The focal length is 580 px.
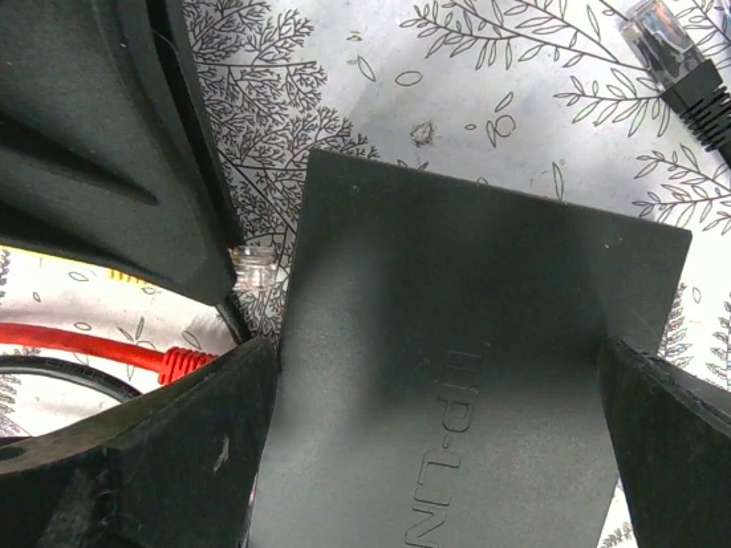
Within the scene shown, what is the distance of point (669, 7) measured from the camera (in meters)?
0.150

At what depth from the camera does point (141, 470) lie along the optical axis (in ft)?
0.284

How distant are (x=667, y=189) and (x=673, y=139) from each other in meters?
0.014

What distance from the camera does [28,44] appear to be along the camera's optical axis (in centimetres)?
11.1

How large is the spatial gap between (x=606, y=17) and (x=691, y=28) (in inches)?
0.96

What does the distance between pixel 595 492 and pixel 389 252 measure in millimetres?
89

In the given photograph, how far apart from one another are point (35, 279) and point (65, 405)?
0.134 feet

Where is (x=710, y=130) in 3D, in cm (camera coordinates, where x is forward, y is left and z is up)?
(14.6, -9.4, 3.9)

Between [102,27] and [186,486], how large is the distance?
7.9cm

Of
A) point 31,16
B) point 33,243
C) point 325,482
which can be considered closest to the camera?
point 31,16

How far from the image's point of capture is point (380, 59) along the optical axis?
16.2 centimetres

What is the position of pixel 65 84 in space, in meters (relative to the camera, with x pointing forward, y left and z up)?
(0.117, 0.056, 0.036)

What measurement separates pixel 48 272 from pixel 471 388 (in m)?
0.132

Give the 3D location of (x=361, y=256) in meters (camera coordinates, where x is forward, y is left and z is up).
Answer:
(0.147, 0.000, 0.004)

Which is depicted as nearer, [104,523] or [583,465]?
[104,523]

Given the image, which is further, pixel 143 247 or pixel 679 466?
pixel 143 247

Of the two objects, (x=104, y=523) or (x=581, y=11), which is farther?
(x=581, y=11)

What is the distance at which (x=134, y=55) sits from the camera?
0.365ft

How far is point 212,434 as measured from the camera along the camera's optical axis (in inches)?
4.39

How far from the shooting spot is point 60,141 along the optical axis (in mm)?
125

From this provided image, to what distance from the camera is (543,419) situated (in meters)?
0.151

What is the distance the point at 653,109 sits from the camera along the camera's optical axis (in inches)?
6.13

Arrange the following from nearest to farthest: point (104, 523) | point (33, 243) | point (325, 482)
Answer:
point (104, 523) < point (33, 243) < point (325, 482)
